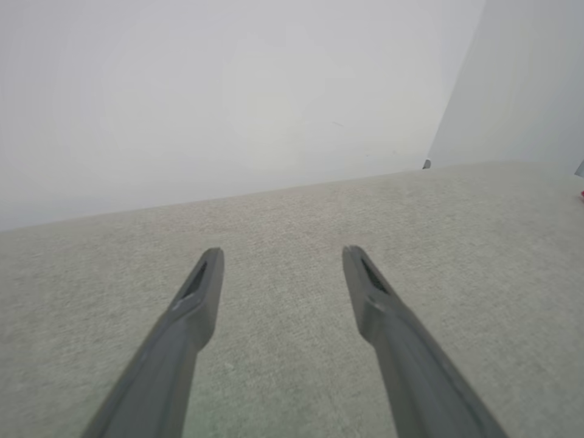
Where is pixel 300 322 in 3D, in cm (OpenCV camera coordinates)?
(0.4, 6.2, 18.0)

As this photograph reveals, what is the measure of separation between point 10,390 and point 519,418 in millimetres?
252

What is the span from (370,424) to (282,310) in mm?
74

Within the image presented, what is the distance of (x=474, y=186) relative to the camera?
0.344 meters

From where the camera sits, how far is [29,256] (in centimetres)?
21.4

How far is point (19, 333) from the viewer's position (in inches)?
6.43

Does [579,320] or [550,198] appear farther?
[550,198]

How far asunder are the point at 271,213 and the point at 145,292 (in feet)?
0.404

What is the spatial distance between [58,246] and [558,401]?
33.7cm

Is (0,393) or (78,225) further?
(78,225)

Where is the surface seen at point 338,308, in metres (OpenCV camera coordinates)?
(0.028, 0.056, 0.190)

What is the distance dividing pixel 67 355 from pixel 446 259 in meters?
0.254

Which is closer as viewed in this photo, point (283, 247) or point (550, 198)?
point (283, 247)

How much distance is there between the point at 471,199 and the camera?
31.5 centimetres

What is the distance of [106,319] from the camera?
17.4cm

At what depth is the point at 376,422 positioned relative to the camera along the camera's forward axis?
140 millimetres

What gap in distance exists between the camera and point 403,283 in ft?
0.689

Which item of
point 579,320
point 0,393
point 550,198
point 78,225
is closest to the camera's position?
point 0,393

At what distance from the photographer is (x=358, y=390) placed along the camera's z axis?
5.94 inches

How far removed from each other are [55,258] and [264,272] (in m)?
0.157

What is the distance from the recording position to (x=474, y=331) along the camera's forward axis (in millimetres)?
181

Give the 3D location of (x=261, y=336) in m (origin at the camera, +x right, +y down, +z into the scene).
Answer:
(-0.018, 0.067, 0.172)

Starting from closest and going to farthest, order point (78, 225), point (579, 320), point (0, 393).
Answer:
point (0, 393) → point (579, 320) → point (78, 225)
